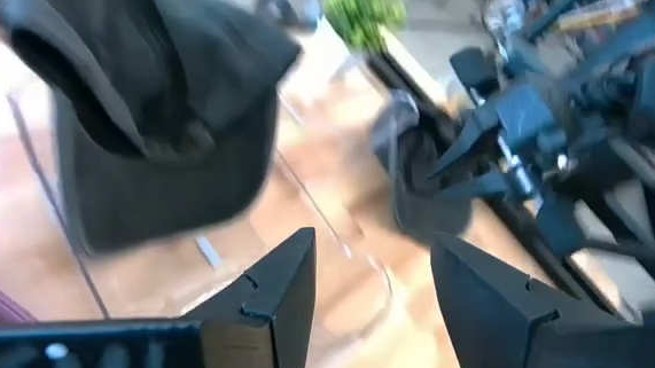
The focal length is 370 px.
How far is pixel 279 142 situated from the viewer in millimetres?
465

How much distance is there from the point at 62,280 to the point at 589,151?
399 millimetres

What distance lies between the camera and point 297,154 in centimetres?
47.0

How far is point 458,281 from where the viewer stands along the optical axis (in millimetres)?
86

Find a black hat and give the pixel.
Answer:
(147, 98)

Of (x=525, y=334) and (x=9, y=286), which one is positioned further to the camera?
(x=9, y=286)

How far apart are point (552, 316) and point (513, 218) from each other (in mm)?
614

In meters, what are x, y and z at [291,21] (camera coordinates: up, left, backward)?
(0.257, 0.056, -0.587)

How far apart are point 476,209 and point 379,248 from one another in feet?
0.80

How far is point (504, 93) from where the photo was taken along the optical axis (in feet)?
0.92

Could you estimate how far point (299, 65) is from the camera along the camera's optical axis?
586mm

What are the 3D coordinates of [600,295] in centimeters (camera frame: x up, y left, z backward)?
(-18.8, -45.9, -59.9)

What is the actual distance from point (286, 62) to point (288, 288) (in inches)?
9.73

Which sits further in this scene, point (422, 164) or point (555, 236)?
point (422, 164)

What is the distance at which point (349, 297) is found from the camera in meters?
0.38

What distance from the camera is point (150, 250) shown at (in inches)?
12.44

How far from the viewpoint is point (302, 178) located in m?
0.45

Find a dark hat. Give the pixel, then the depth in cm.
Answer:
(416,189), 53.1 cm

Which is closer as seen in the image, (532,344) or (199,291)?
(532,344)
